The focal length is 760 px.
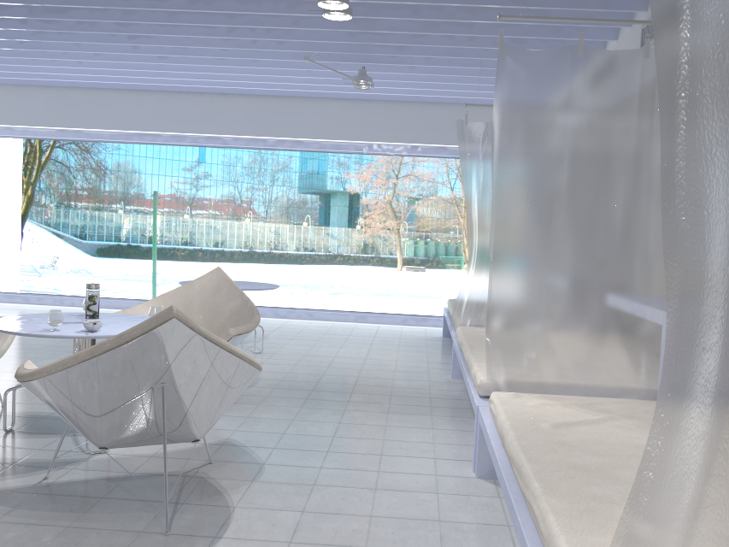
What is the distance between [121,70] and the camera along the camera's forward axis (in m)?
7.66

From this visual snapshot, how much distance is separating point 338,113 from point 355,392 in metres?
4.24

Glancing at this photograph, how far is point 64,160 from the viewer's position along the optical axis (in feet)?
33.9

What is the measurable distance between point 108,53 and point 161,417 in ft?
15.9

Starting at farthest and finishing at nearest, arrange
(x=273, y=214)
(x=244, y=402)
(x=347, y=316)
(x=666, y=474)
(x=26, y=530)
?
(x=273, y=214) → (x=347, y=316) → (x=244, y=402) → (x=26, y=530) → (x=666, y=474)

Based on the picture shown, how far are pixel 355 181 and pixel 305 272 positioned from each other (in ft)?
4.52

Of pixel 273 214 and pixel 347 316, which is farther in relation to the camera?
pixel 273 214

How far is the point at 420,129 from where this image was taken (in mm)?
8206

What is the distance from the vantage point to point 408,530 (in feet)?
8.68

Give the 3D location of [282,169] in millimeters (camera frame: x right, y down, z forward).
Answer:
(-1091, -1382, 10121)

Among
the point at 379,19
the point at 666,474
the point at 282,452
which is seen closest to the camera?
the point at 666,474

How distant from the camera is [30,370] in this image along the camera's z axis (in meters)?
2.66

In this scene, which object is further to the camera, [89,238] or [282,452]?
[89,238]

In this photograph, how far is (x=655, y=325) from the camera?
3.24 m

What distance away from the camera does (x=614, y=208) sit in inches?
127

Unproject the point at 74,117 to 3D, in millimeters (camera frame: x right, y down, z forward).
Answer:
(-3206, -1726, 8469)

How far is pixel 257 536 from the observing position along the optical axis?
254cm

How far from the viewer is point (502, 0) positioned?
464 cm

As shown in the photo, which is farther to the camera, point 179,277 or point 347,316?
point 179,277

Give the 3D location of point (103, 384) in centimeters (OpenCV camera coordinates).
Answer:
(-88, 37, 257)

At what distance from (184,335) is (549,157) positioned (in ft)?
5.58

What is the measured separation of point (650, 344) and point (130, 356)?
2.13m

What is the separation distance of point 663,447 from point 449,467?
2.34 meters
